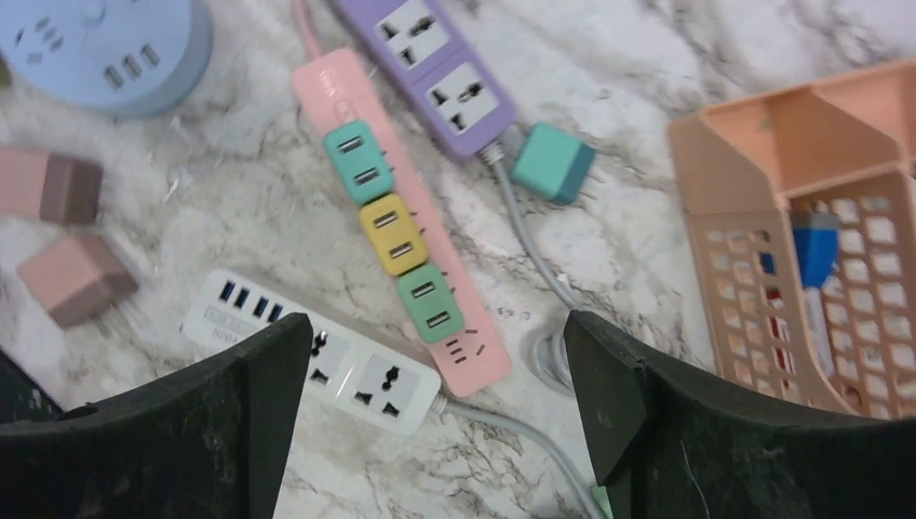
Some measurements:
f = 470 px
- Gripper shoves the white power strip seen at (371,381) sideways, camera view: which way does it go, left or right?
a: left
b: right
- a: left
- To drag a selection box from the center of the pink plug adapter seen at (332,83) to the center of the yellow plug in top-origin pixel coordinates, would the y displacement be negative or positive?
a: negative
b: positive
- b: positive
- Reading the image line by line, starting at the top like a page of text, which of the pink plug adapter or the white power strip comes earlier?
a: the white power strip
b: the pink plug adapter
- b: the pink plug adapter
